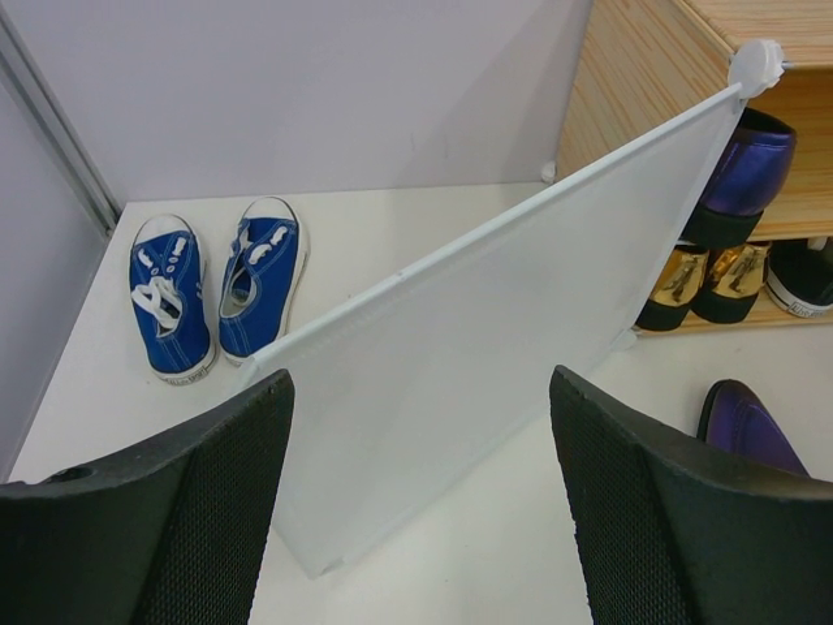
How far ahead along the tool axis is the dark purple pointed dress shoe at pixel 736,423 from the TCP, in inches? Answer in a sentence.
Along the tool axis, the dark purple pointed dress shoe at pixel 736,423 sits beyond the tool tip by 5.5 in.
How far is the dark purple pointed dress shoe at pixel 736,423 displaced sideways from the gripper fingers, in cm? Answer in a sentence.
The side-to-side move that centers the gripper on the dark purple pointed dress shoe at pixel 736,423 is 29.1 cm to the right.
